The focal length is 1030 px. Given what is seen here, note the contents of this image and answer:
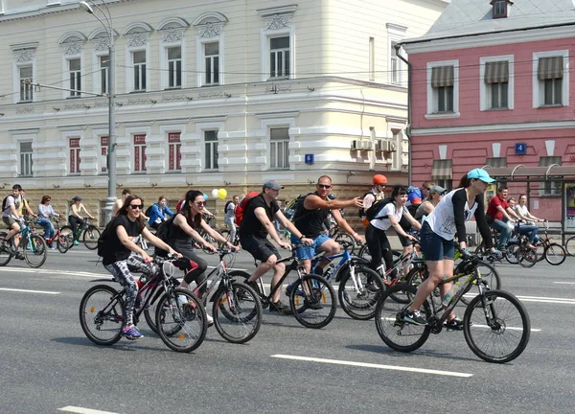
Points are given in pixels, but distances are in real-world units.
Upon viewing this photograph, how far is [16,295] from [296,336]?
6.45 meters

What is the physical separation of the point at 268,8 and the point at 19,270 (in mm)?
22112

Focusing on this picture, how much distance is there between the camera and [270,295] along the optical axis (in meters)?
12.3

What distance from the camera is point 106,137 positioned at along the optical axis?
151 feet

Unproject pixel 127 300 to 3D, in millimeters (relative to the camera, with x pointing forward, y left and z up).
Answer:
(10500, 1634, -957)

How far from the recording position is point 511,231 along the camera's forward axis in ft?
76.0

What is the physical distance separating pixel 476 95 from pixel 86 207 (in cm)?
1901

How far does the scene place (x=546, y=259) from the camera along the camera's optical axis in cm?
2386

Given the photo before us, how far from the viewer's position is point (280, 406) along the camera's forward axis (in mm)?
7676

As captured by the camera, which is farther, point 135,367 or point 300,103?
point 300,103

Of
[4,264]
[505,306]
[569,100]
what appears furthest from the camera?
[569,100]

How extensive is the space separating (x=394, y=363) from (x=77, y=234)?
22.3m

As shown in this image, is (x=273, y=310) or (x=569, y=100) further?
(x=569, y=100)

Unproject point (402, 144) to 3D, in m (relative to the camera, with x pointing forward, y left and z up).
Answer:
(42.97, -4.84, 2.63)

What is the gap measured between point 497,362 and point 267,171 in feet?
104

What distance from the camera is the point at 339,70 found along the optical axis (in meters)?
39.5

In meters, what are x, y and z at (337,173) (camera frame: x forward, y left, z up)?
(39.47, -1.94, 1.27)

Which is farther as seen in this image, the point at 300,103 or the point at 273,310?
the point at 300,103

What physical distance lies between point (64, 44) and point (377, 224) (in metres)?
35.7

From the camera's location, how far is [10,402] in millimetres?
7953

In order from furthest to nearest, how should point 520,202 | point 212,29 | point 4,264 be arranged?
point 212,29 → point 520,202 → point 4,264

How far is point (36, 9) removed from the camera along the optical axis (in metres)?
47.5

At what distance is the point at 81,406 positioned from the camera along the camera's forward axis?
7723mm
